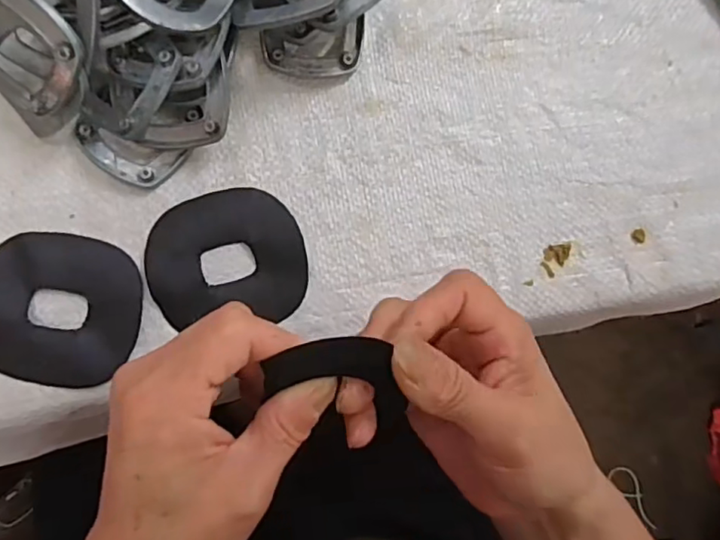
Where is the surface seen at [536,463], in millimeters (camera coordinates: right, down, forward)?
(66, 72, 222)

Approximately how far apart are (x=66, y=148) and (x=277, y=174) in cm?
11.0

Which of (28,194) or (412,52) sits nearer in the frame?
(28,194)

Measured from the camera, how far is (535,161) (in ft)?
1.119

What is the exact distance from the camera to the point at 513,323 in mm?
235

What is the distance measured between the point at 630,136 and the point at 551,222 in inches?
2.79

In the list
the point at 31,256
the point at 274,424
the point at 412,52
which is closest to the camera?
the point at 274,424

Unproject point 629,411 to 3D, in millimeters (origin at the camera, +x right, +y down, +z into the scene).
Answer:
(511, 268, 1135)

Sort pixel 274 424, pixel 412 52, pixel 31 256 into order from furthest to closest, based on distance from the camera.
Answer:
pixel 412 52, pixel 31 256, pixel 274 424

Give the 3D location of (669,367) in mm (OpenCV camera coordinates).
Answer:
(572, 181, 1111)

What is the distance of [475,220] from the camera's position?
333 mm

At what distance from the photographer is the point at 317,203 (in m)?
0.321

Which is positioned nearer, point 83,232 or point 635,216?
point 83,232

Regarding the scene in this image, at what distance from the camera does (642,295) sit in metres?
0.347

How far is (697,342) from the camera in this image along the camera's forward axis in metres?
1.091

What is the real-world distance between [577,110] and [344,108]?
13.6 cm

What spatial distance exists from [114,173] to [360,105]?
0.137 m

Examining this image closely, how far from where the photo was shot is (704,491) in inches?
43.91

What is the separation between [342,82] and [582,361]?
0.962 meters

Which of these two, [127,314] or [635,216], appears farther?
[635,216]

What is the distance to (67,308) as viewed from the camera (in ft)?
0.973

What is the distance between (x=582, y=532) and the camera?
0.253 m

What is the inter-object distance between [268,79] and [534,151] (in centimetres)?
15.7
